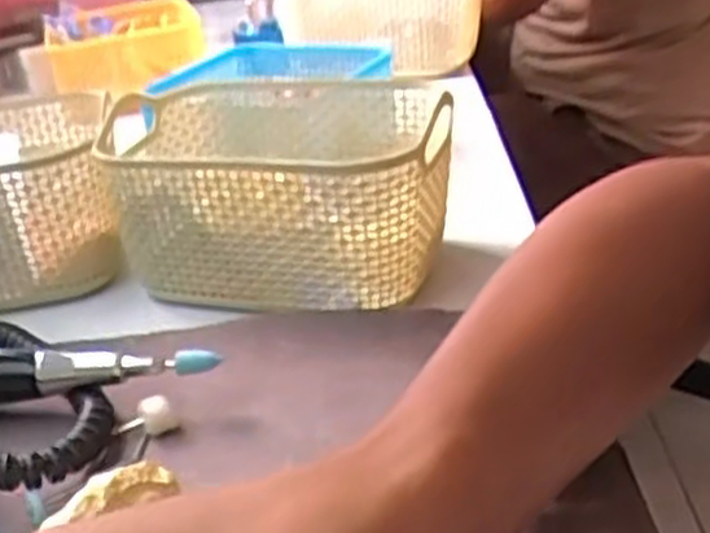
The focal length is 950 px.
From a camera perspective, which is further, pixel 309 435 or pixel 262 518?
pixel 309 435

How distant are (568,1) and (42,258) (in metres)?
0.902

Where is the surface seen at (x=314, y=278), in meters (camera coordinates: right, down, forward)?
(-0.019, 0.005, 0.438)

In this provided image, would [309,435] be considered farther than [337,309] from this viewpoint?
No

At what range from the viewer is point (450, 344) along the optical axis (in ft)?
0.895

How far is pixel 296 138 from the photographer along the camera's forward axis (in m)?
0.531

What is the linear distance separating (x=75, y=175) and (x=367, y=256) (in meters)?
0.153

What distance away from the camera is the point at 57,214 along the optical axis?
1.515ft

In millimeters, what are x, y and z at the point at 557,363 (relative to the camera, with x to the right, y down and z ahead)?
(60, 29, 290)

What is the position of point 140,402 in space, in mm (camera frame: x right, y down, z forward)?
(-88, 56, 380)

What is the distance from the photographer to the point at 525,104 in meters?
1.359

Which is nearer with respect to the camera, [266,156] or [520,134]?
[266,156]

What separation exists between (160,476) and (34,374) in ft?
0.305

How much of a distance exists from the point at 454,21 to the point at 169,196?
41.0 cm

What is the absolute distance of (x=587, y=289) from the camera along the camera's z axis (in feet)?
1.027

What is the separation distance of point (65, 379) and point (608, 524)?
0.216 metres

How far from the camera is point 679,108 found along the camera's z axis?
1.259 metres

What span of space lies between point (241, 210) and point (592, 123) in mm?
944

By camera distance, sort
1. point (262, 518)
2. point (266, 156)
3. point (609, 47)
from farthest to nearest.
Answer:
point (609, 47) > point (266, 156) > point (262, 518)

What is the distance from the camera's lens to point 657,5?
1.194 metres

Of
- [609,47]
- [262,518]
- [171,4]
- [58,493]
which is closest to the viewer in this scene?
[262,518]

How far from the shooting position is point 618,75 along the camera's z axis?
1.271m

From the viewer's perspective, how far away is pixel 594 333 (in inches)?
12.16
